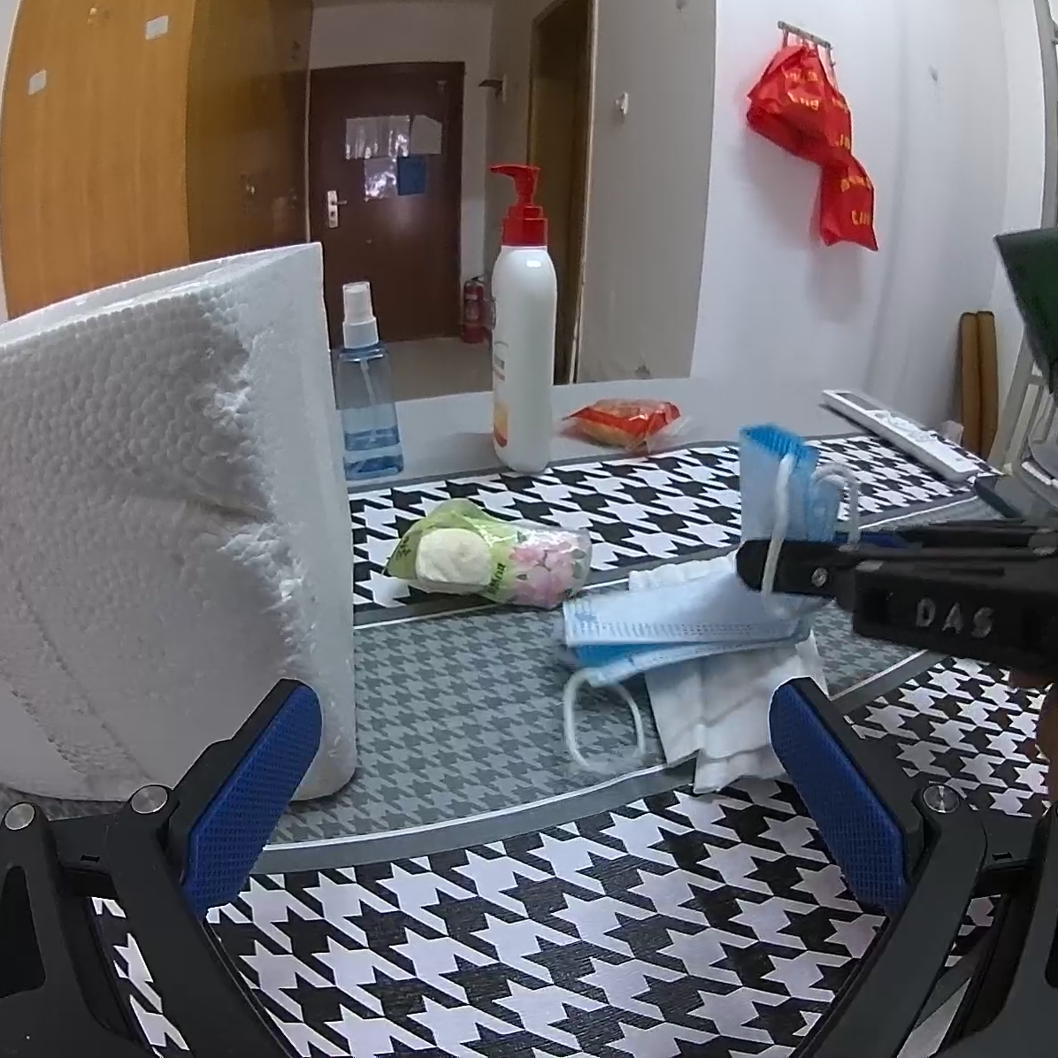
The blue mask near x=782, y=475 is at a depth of 15.2 centimeters.
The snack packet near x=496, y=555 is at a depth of 24.1 centimeters.
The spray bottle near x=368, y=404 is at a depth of 33.6 centimeters.
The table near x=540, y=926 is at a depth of 12.8 centimeters.
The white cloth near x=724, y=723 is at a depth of 17.7 centimeters.
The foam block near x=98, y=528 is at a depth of 9.0 centimeters.
